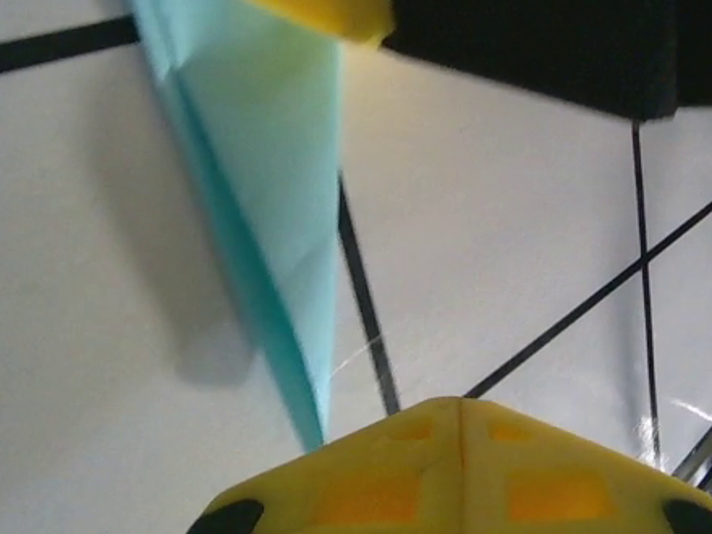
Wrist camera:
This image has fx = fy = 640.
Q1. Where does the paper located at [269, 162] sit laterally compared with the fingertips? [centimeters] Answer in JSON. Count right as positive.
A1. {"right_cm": -3.2}

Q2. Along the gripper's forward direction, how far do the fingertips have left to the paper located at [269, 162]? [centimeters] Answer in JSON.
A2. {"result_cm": 3.3}

